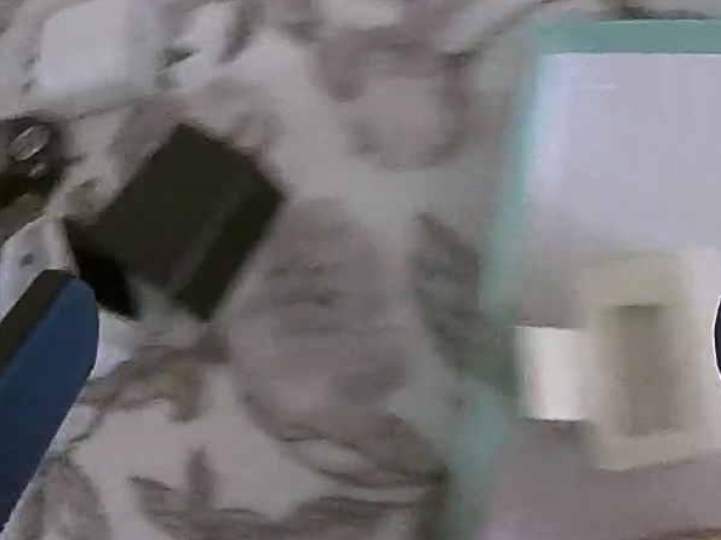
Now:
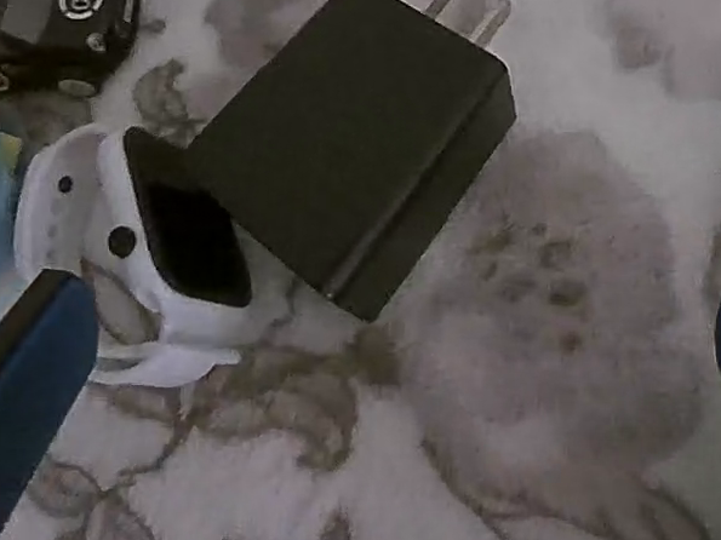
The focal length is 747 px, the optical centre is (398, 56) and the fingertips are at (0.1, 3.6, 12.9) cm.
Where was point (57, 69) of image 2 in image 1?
[17, 189]
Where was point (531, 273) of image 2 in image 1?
[302, 287]
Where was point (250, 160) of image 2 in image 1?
[128, 228]
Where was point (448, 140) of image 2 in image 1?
[233, 207]
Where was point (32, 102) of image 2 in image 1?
[1, 212]
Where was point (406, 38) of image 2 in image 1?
[210, 156]
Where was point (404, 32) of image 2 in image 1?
[208, 153]
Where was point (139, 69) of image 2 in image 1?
[71, 185]
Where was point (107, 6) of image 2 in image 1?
[46, 147]
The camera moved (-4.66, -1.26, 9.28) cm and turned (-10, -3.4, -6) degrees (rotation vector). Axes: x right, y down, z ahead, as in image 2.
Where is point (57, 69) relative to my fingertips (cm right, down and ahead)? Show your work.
Same point in image 1: (17, 189)
Lens distortion: too large to triangulate
Depth ≈ 17.2 cm
Right of the camera ≈ -8.5 cm
Down from the camera ≈ 0.3 cm
From the fingertips = (right, down, depth) - fingertips = (-8.5, 0.3, 17.2) - (0.1, 3.6, 12.9) = (-8.6, -3.3, 4.3) cm
Between the fingers? no
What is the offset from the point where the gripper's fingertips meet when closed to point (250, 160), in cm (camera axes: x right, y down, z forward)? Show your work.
Same point in image 1: (128, 228)
Lens distortion: too large to triangulate
Depth ≈ 12.8 cm
Right of the camera = (x - centre x) · depth / focal length = (250 - 398) · 12.8 / 747 = -2.5 cm
Down from the camera = (y - centre y) · depth / focal length = (160 - 56) · 12.8 / 747 = 1.8 cm
From the fingertips = (right, down, depth) - fingertips = (-2.5, 1.8, 12.8) - (0.1, 3.6, 12.9) = (-2.6, -1.8, -0.1) cm
Between the fingers? maybe
